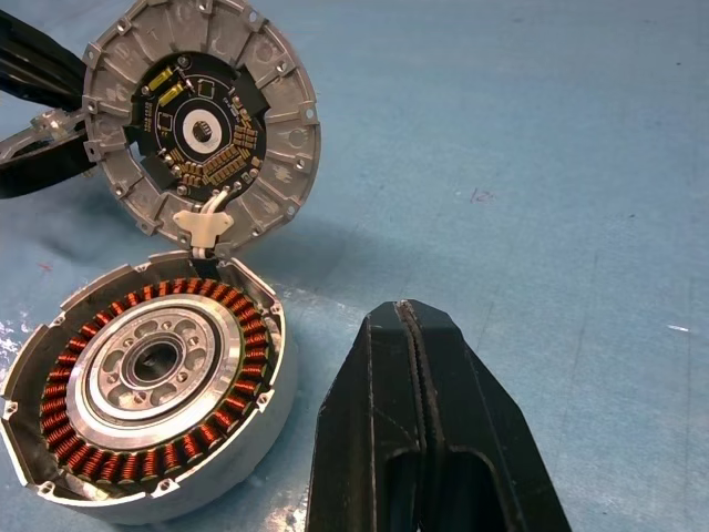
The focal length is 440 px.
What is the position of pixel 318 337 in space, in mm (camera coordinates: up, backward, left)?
(-30, -182, 13)

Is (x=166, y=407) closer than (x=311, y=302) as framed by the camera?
Yes

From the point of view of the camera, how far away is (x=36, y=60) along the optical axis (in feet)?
0.62

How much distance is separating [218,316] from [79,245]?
116mm

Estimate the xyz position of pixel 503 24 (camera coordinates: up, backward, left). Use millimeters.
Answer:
(184, -329, -117)

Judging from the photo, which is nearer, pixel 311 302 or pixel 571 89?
pixel 311 302

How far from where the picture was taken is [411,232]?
8.40 inches

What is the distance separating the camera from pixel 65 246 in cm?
22.5

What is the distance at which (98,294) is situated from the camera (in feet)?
0.56

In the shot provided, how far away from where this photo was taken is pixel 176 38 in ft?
0.49

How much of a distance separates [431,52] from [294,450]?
0.29m

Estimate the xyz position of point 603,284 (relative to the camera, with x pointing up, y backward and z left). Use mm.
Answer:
(-8, -183, -107)

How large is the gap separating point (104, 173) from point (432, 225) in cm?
14.4

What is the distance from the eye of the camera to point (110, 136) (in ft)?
0.54

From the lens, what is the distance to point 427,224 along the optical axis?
0.706ft

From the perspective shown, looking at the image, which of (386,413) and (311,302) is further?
(311,302)

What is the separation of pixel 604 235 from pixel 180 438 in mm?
192

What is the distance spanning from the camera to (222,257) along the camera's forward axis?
17.0 centimetres

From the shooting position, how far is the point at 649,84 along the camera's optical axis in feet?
0.87

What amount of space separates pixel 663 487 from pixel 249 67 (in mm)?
192

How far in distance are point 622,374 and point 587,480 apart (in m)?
0.04

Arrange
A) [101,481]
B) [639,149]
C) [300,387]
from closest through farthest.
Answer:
1. [101,481]
2. [300,387]
3. [639,149]

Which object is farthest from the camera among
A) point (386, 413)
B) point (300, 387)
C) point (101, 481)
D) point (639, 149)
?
point (639, 149)
